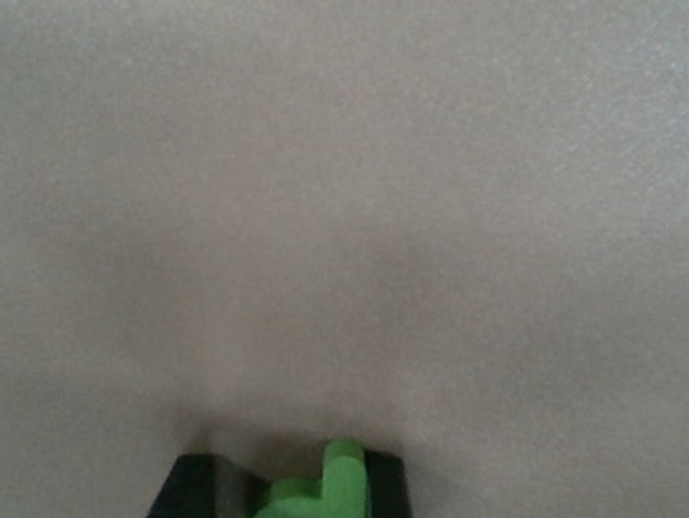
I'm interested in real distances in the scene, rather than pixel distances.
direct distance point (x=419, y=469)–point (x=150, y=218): 0.07 m
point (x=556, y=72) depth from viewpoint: 0.14 m
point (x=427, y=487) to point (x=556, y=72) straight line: 0.08 m
